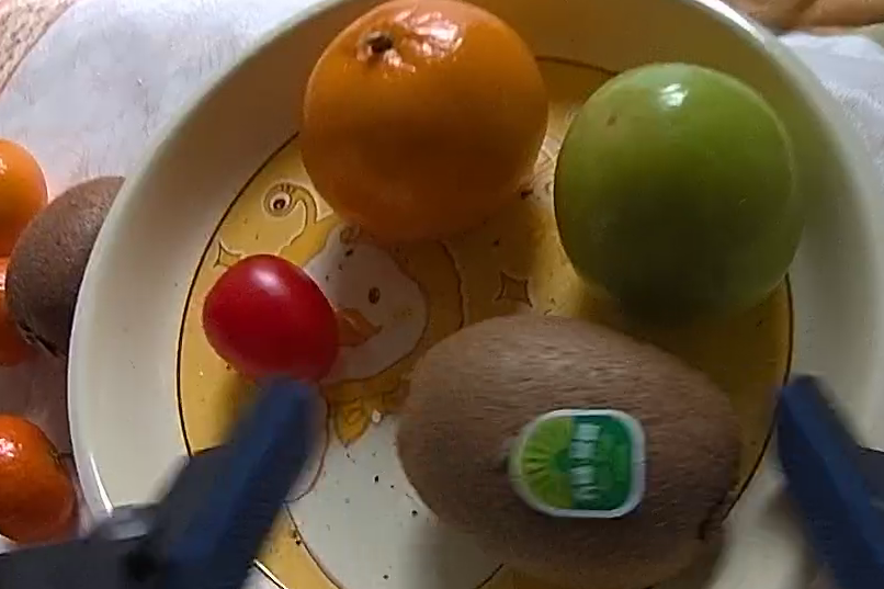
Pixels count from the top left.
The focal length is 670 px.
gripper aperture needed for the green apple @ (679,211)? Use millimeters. 48
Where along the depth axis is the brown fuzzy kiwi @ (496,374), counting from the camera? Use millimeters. 115
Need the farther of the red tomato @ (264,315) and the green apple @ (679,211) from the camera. red tomato
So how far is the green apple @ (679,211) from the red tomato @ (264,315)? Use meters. 0.095
